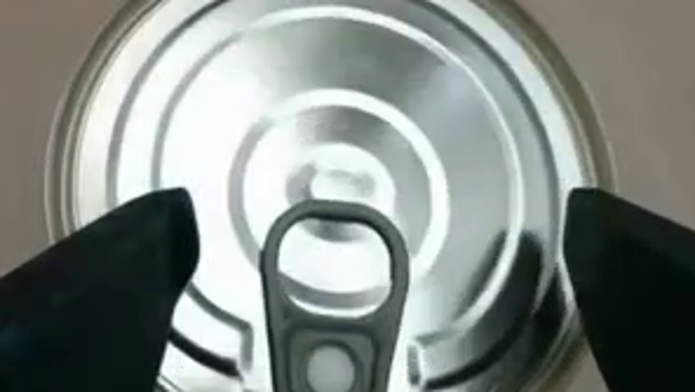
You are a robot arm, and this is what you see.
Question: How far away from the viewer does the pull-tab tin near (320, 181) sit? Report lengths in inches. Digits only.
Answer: 4.6

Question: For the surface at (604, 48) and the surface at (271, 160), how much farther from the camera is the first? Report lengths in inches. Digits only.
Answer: 2.1

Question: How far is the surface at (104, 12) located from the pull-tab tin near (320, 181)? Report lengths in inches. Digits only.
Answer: 2.5

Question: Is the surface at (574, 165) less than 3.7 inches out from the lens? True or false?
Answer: false

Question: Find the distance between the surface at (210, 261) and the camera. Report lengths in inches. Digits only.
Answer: 4.4

